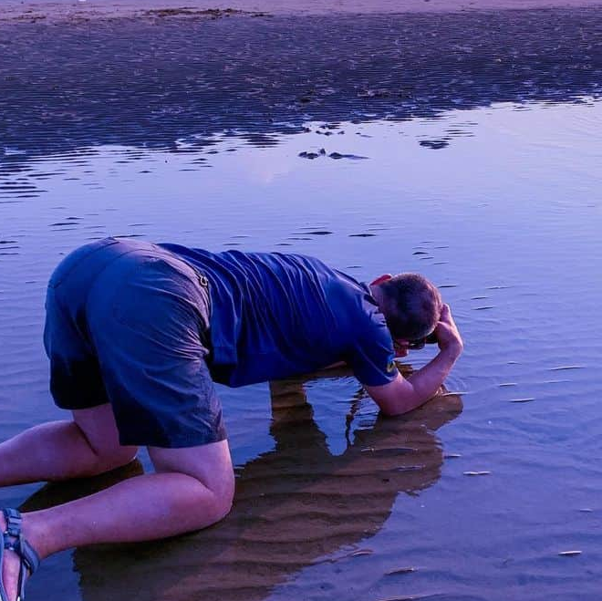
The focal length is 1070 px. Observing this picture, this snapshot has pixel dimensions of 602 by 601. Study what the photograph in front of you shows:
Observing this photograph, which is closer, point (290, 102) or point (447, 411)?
point (447, 411)

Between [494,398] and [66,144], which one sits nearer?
[494,398]

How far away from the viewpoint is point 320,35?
15377 millimetres

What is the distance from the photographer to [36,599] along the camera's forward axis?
3.02 metres

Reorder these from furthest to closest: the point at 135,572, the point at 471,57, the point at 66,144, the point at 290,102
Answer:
1. the point at 471,57
2. the point at 290,102
3. the point at 66,144
4. the point at 135,572

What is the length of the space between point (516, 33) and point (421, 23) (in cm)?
183

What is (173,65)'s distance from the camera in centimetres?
1263

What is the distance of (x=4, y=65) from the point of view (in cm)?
1262

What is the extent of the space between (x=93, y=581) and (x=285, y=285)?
114 cm

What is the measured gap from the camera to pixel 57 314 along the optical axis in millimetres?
3379

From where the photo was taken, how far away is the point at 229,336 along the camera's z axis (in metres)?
3.47

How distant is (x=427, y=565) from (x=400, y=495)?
1.48 feet

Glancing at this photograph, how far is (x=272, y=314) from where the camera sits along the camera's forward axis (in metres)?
3.61

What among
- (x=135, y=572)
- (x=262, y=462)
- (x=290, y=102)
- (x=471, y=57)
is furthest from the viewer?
(x=471, y=57)

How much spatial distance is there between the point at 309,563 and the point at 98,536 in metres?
0.62

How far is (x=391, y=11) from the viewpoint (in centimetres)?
1920

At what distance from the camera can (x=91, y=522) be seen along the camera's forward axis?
121 inches

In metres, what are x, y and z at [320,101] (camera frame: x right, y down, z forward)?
(0.19, -1.96, 10.52)

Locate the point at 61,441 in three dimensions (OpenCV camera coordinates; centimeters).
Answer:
(-80, 47, 360)

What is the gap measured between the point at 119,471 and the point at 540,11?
1706cm

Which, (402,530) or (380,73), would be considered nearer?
(402,530)

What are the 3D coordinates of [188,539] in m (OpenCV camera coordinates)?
(-0.35, 0.74, 3.32)

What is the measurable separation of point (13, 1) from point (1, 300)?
20395mm
